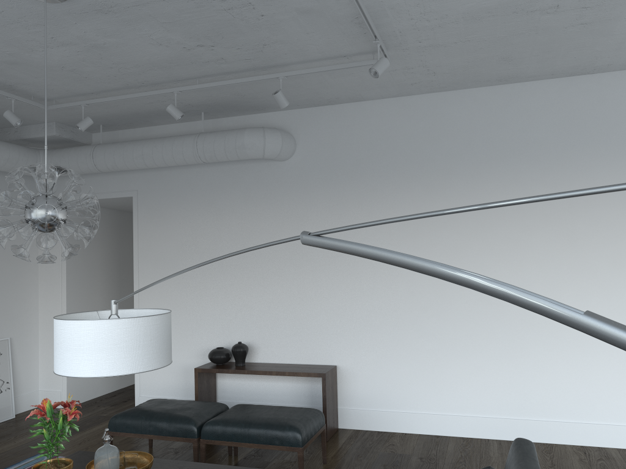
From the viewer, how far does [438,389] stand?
199 inches

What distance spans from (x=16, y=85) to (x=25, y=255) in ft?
8.30

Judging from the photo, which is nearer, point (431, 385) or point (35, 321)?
point (431, 385)

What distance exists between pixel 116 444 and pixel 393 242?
3.21 m

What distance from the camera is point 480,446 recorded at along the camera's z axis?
4705 mm

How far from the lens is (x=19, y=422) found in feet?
19.2

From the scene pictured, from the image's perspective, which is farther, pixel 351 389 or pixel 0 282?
pixel 0 282

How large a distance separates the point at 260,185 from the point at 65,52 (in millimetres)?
2294

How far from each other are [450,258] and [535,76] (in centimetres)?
178

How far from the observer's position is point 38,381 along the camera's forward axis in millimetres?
6482

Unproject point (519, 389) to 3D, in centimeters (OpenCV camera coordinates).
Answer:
(185, 138, 484)

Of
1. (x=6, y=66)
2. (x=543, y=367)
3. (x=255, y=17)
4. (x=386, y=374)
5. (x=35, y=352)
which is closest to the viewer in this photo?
(x=255, y=17)

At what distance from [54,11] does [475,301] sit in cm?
402

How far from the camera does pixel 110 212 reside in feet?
23.8

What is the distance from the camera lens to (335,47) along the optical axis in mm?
4006

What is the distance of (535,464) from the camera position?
8.26ft

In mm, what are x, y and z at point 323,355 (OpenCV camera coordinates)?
(107, 1206, 5417)

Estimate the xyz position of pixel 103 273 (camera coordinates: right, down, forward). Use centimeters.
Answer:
(-273, 51, 707)

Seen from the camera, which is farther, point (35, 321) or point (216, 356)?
point (35, 321)

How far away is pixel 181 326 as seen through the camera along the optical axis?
5.92 m

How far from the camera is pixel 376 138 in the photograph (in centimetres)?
533

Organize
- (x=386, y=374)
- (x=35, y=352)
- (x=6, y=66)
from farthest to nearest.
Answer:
(x=35, y=352)
(x=386, y=374)
(x=6, y=66)

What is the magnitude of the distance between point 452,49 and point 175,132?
10.7ft
